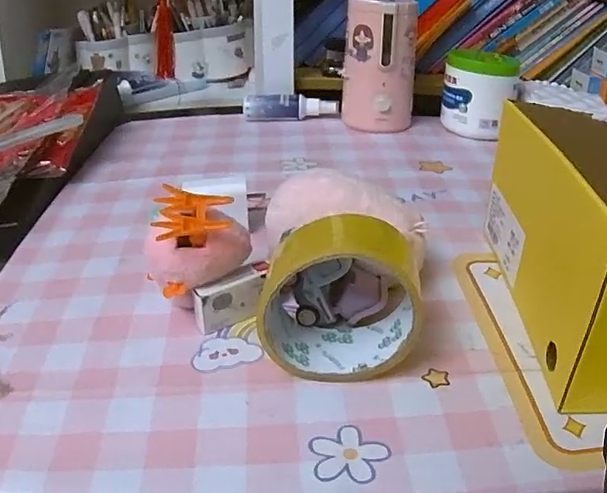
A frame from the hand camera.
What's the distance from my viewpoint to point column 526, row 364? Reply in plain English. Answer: Estimated at 33.7 cm.
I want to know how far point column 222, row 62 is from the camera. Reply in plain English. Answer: 90.5 cm, roughly.
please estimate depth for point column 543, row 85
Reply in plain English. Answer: Point column 543, row 85 sits about 74.7 cm away.
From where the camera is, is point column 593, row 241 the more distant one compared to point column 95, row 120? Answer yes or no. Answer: no
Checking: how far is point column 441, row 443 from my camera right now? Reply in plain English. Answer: 28.4 cm, roughly.
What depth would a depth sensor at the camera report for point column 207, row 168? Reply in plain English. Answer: I'd say 60.8 cm.
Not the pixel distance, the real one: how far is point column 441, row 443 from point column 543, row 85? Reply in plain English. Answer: It comes to 62.9 cm.
